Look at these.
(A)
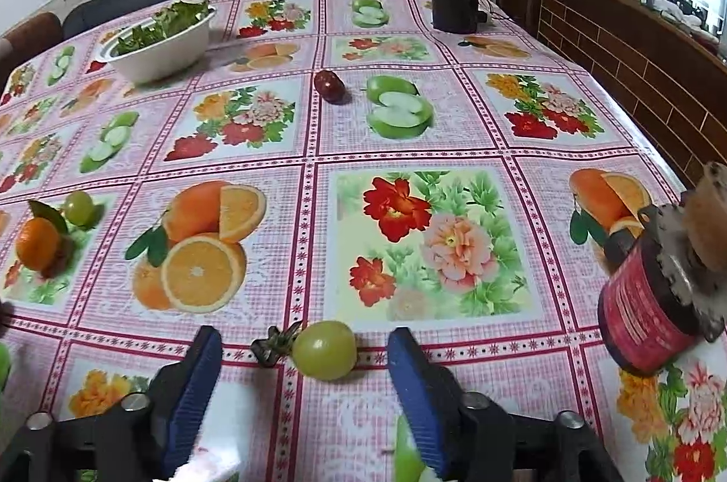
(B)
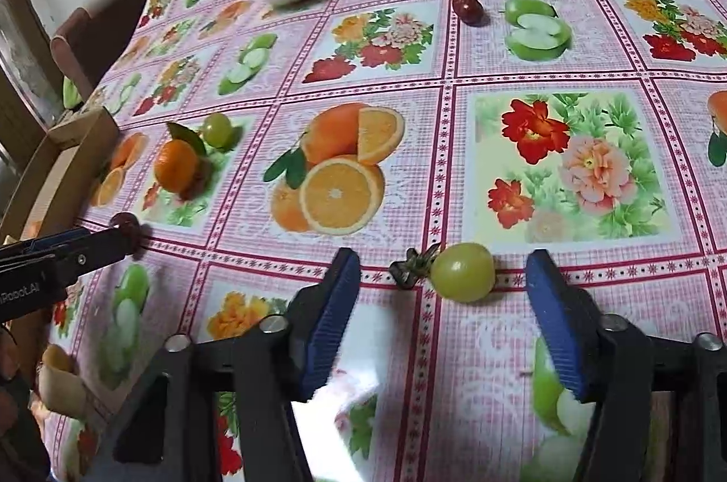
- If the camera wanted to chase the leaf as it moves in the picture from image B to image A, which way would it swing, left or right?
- Left
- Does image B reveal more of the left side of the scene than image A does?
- Yes
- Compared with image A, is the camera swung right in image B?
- No
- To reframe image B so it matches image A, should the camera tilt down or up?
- Up
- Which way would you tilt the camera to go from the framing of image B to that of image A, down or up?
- Up
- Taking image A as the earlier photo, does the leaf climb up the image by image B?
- Yes
